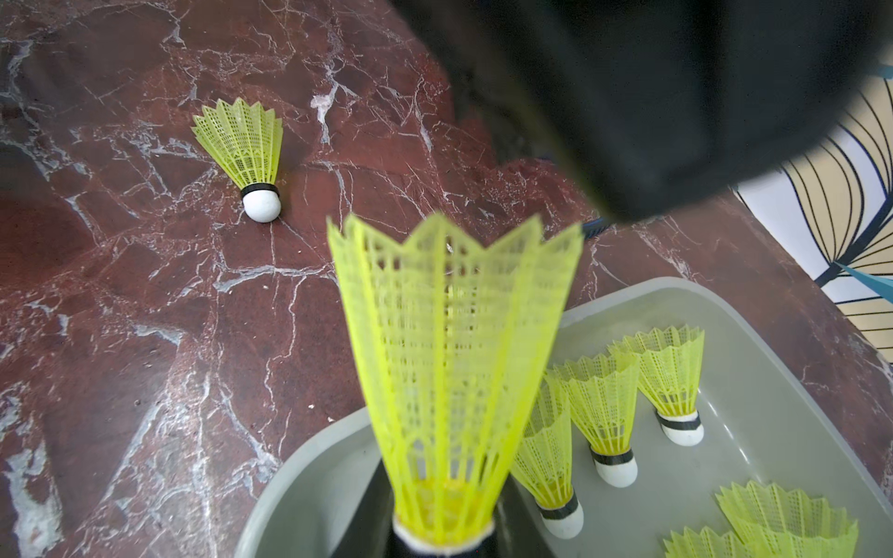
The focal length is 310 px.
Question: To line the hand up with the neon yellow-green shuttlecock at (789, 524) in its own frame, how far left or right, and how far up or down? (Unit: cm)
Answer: Shift 23.8 cm right and 14.9 cm down.

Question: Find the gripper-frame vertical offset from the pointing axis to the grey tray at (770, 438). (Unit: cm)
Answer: Go 11.9 cm down.

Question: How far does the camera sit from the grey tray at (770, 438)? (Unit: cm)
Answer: Somewhere near 23.4 cm.

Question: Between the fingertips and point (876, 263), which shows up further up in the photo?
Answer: Point (876, 263) is further up in the photo.

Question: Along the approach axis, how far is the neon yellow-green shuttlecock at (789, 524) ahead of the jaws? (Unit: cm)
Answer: 6.0 cm ahead.

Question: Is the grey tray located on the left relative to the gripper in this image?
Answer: No.

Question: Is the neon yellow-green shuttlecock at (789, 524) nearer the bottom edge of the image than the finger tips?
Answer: Yes.

